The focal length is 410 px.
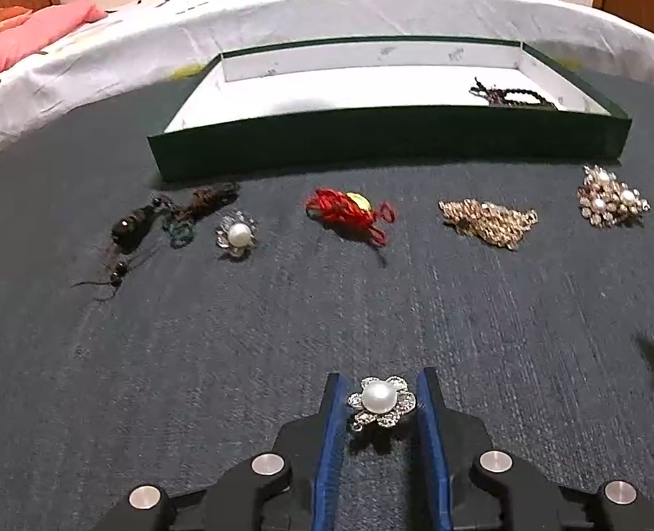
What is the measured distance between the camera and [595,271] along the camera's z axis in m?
0.165

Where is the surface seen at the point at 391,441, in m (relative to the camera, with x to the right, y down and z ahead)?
(0.020, 0.056, 0.122)

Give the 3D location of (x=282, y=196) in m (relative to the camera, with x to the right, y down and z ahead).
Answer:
(-0.025, -0.039, 0.229)

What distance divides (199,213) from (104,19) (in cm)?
159.9

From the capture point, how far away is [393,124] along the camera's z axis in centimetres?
23.1

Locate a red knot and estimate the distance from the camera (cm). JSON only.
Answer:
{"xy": [351, 214], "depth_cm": 19.2}

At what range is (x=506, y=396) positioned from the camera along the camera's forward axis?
128 mm

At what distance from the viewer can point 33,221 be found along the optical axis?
25.5cm

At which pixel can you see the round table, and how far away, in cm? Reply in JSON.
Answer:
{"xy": [42, 404], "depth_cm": 14.1}

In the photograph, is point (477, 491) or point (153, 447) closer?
point (477, 491)

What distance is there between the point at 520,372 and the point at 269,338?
3.79 inches

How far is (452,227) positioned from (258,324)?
0.104 meters

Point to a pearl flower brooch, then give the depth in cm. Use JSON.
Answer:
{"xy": [381, 402], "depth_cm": 11.8}

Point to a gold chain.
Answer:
(487,223)

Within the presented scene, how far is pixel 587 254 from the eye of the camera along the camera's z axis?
174mm

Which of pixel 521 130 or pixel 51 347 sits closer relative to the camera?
pixel 51 347

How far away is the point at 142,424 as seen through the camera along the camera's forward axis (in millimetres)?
134

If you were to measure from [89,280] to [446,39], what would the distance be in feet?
1.288

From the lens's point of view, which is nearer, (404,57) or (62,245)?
(62,245)

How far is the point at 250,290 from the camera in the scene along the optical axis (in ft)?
0.583

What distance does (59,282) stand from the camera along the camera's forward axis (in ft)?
0.649
